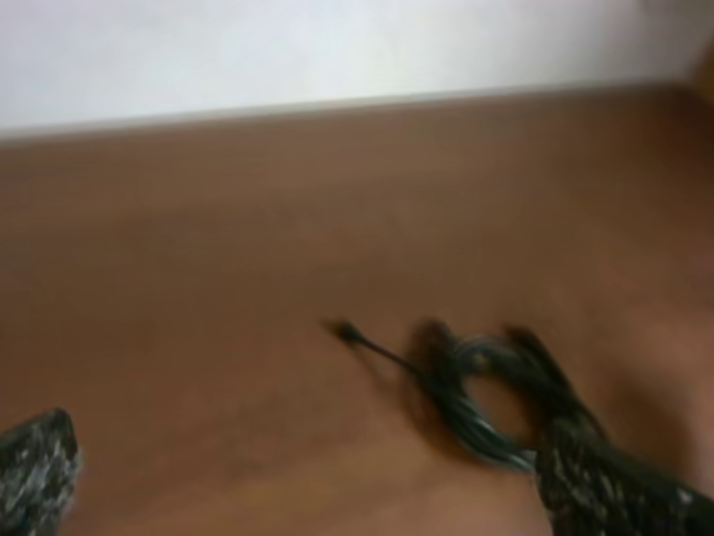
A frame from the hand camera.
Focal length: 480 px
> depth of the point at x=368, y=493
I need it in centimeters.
34.3 cm
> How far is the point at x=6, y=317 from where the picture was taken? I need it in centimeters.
36.1 cm
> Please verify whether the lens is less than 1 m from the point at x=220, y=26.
yes
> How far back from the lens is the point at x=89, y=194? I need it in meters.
0.461 m
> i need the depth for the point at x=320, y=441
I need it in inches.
14.1 in
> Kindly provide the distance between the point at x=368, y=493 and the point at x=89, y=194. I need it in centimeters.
37.9 cm
